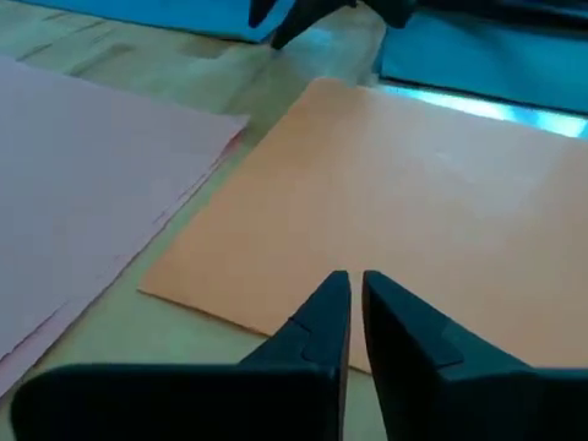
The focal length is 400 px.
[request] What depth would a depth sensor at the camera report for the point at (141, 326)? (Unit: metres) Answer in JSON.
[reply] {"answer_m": 0.153}
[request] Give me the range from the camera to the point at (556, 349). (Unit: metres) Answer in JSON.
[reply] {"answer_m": 0.158}
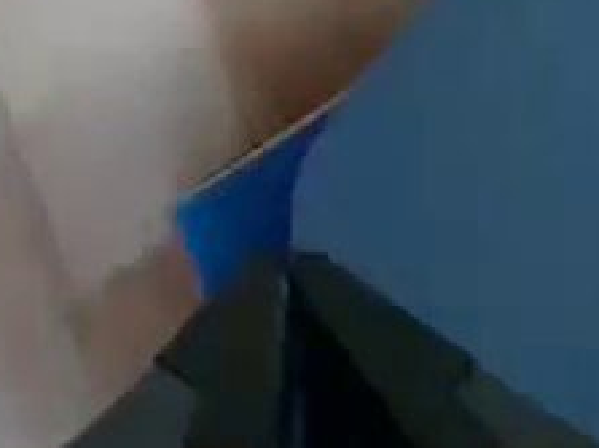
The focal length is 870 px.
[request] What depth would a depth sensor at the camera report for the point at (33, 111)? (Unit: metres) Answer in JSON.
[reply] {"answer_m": 0.130}
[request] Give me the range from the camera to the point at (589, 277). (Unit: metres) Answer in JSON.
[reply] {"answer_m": 0.226}
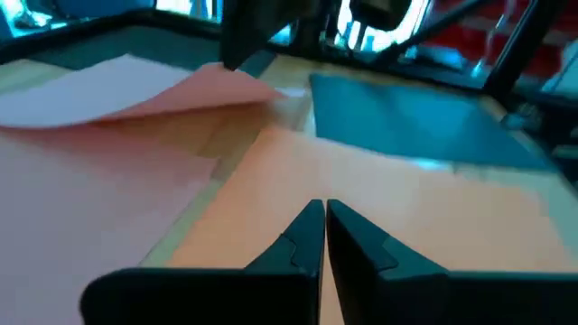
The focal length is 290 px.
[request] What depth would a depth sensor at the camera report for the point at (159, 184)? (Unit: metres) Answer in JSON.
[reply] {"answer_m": 0.258}
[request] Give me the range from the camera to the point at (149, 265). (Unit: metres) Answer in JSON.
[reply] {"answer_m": 0.195}
